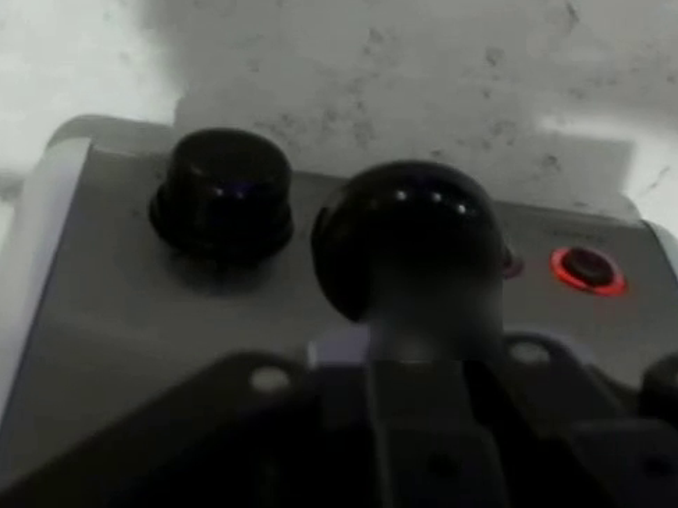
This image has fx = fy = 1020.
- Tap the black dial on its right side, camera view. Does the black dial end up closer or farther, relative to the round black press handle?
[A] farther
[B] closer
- [A] farther
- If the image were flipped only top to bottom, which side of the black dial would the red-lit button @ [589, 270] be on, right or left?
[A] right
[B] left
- [A] right
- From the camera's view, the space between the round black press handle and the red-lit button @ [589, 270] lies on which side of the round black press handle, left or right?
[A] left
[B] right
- [B] right
